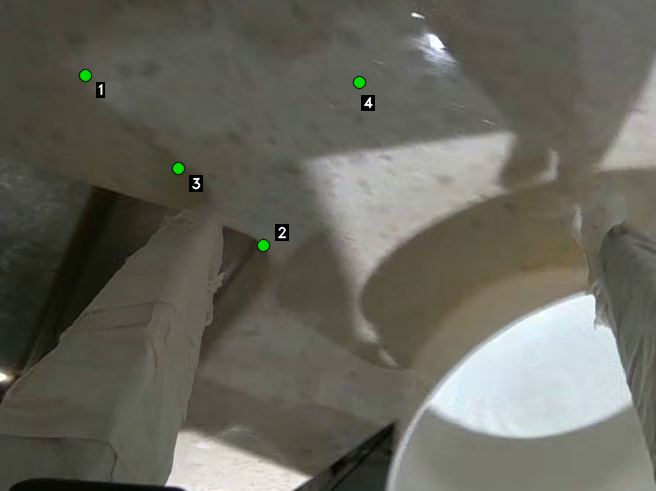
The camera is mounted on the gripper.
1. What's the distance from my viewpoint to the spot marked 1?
11.4 cm.
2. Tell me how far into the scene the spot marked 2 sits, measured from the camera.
15.3 cm.
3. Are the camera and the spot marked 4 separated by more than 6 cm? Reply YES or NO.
YES.
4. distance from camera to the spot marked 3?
13.1 cm.
